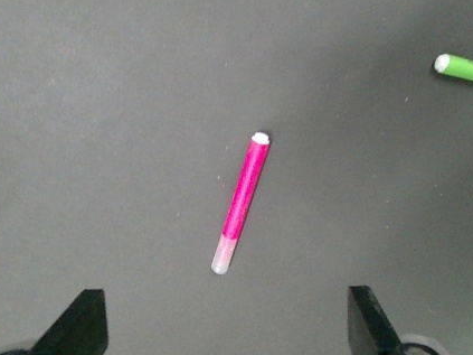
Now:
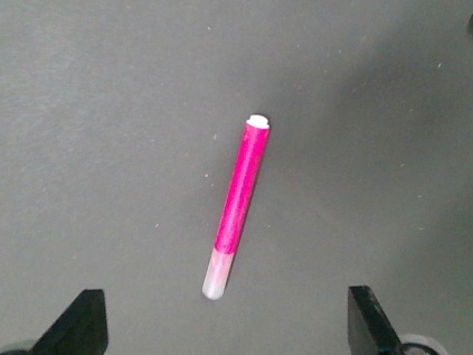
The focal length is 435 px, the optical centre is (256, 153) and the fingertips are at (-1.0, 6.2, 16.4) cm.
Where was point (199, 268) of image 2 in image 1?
[208, 249]
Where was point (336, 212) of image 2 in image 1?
[320, 210]
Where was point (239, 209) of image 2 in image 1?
[243, 205]
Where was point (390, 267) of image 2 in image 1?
[364, 256]
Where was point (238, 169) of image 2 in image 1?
[244, 174]
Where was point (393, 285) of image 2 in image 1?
[365, 271]
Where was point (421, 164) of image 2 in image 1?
[389, 175]
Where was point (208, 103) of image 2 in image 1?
[222, 121]
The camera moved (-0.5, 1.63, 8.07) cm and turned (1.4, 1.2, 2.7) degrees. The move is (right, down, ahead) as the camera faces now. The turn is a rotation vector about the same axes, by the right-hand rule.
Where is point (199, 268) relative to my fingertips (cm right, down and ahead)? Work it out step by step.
In image 1: (208, 249)
Lens distortion: small
Corrected for the turn = (208, 249) rotated by (-1.4, -1.2, -2.7) degrees = (203, 263)
Shift in y = 263 - 268 = -5 px, too small to triangulate
Estimated depth ≈ 31.1 cm
Right of the camera = (x - centre x) * depth / focal length = (199 - 256) * 31.1 / 435 = -4.1 cm
Down from the camera = (y - centre y) * depth / focal length = (268 - 153) * 31.1 / 435 = 8.2 cm
Offset = (right, down, depth) - fingertips = (-4.1, 8.2, 31.1) - (-1.0, 6.2, 16.4) = (-3.1, 2.0, 14.7) cm
Between the fingers? no
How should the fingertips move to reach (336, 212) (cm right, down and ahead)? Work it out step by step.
In image 1: (320, 210)
Lens distortion: small
Corrected for the turn = (320, 210) rotated by (-1.4, -1.2, -2.7) degrees = (314, 218)
Shift in x = 314 - 336 = -22 px
Pixels from centre = 314 - 256 = 58 px
Depth = (focal length * move right - pixels from centre * move ahead) / shift = (435 * (-0.5) - 58 * 8.07) / (-22) = (-217.5 - 468.06) / (-22) = -685.56 / (-22) = 31.2 cm
Right of the camera = (x - centre x) * depth / focal length = (336 - 256) * 31.2 / 435 = 5.7 cm
Down from the camera = (y - centre y) * depth / focal length = (212 - 153) * 31.2 / 435 = 4.2 cm
Offset = (right, down, depth) - fingertips = (5.7, 4.2, 31.2) - (-1.0, 6.2, 16.4) = (6.7, -2.0, 14.8) cm
Between the fingers? no
